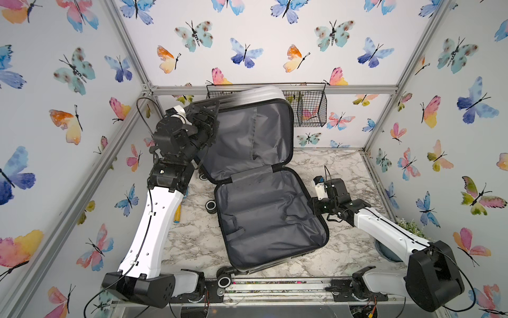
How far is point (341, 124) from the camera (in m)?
1.134
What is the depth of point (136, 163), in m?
0.909
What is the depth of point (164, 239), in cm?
43.3
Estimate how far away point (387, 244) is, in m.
0.509
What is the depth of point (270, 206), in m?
0.956
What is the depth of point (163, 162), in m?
0.495
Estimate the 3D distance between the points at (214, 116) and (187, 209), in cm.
61.6
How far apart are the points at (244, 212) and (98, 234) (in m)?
0.543
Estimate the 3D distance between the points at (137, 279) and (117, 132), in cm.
59.5
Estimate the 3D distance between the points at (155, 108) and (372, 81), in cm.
107.0
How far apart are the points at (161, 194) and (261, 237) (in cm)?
53.1
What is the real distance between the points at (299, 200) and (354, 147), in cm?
59.7
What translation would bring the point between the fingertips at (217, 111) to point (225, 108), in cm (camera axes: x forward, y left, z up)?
4.1, -1.5, 2.1
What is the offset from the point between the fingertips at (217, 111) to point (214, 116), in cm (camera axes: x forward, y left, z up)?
-9.3, -1.2, -4.0
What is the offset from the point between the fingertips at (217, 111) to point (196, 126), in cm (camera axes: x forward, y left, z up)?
-8.0, 4.0, -6.4
